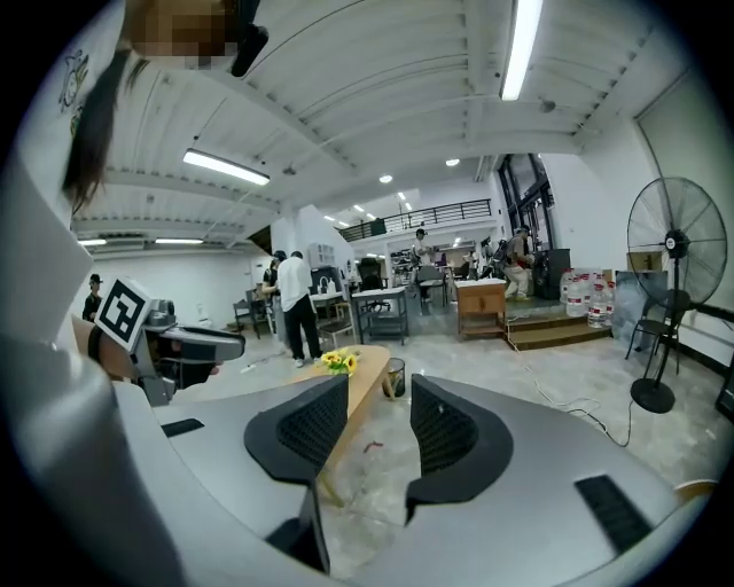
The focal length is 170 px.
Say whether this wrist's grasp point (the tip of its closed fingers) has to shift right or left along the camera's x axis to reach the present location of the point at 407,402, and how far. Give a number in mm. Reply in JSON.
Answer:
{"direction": "right", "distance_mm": 253}

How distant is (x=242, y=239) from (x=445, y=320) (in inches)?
208.37

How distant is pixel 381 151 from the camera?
2174mm

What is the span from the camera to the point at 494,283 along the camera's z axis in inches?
70.41

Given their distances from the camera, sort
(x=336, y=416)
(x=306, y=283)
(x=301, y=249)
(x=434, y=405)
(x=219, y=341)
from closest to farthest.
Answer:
(x=434, y=405) → (x=336, y=416) → (x=219, y=341) → (x=306, y=283) → (x=301, y=249)

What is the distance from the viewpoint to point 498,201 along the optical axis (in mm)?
4514

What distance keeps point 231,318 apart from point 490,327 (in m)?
6.32

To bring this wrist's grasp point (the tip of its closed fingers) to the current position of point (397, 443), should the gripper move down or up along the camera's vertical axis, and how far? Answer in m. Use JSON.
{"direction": "down", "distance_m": 0.848}

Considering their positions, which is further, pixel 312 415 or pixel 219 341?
pixel 219 341

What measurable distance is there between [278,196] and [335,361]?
11.625 ft

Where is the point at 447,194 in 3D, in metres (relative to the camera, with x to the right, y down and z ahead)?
(2.479, -3.414, 5.250)

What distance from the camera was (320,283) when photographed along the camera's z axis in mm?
3136

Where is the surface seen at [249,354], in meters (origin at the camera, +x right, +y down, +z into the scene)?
(-2.147, 1.049, 2.467)

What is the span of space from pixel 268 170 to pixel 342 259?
3.77 metres

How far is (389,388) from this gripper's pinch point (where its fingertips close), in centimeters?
130.1

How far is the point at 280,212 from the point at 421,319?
3.56 m

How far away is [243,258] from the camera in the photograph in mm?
4777

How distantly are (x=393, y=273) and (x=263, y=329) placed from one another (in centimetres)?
440.4

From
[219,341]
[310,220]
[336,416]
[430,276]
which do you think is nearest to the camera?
[336,416]

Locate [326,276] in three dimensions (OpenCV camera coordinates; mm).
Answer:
(-941, -310, 3207)

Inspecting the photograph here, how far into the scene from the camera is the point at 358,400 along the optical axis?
2.309 ft

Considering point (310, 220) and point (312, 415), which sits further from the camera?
point (310, 220)

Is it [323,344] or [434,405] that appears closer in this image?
[434,405]

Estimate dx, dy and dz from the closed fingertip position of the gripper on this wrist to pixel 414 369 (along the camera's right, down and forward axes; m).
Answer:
(0.402, 0.731, 1.558)

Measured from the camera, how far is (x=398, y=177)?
4.47 meters

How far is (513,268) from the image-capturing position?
2414mm

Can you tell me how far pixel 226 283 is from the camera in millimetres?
4270
